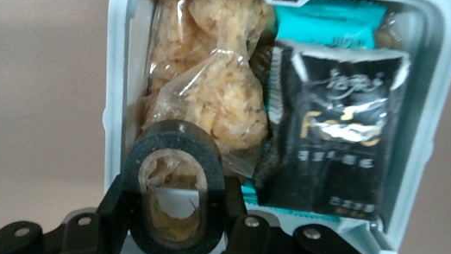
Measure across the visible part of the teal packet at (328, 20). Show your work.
True size: about 5.2 cm
Opposite edges: (276, 15), (378, 26)
Size in the image = sqrt((378 - 276)^2 + (26 - 15)^2) = 103 px
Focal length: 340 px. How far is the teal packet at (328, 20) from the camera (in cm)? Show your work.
Distance from the camera = focal length * true size / size in the image = 340 * 5.2 / 103 = 17.2 cm
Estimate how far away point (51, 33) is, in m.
0.262
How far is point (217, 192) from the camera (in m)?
0.143
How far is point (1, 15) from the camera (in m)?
0.259
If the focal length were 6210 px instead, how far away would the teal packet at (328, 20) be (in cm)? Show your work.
Distance from the camera = focal length * true size / size in the image = 6210 * 5.2 / 103 = 313.5 cm
